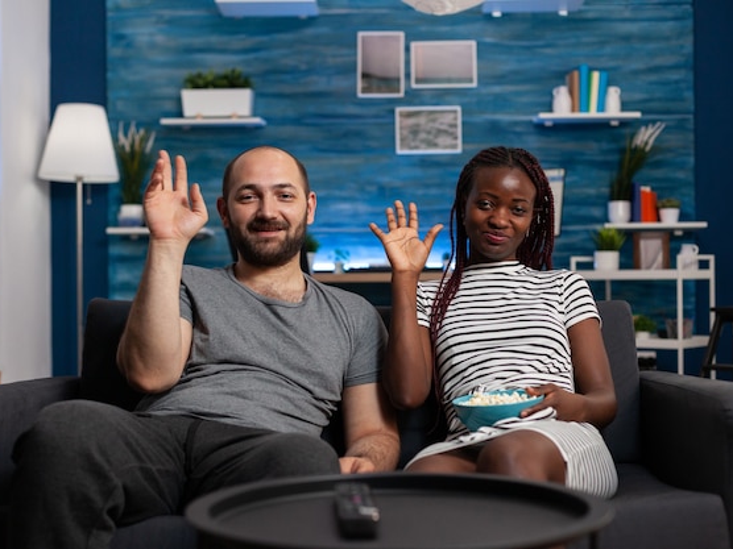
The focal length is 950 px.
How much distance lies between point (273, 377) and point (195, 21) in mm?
3745

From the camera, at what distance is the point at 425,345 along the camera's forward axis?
1998 mm

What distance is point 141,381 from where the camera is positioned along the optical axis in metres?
1.85

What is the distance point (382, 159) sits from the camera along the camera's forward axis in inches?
205

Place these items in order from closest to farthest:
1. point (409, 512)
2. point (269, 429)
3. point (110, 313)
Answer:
point (409, 512)
point (269, 429)
point (110, 313)

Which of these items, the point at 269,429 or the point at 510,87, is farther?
the point at 510,87

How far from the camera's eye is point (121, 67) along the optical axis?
5249 mm

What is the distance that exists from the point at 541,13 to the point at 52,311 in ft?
10.3

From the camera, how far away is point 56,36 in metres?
5.25

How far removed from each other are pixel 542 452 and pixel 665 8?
13.5 ft

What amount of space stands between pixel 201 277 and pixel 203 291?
5 cm

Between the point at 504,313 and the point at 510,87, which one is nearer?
the point at 504,313

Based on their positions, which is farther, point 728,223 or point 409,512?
point 728,223

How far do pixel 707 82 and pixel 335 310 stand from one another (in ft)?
12.4

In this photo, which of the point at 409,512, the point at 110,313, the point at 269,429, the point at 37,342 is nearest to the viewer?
the point at 409,512

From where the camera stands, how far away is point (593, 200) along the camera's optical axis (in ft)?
16.9

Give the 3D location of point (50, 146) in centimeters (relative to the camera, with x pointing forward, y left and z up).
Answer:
(478, 160, 65)

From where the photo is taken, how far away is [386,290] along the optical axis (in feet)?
16.2

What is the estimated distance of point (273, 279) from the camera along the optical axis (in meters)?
2.06

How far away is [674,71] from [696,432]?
12.3 feet

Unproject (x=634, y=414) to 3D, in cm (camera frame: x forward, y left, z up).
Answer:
(212, -59, -31)

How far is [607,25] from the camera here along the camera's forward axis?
16.9ft

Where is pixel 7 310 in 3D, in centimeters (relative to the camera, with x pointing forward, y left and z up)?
(465, 176, -17)
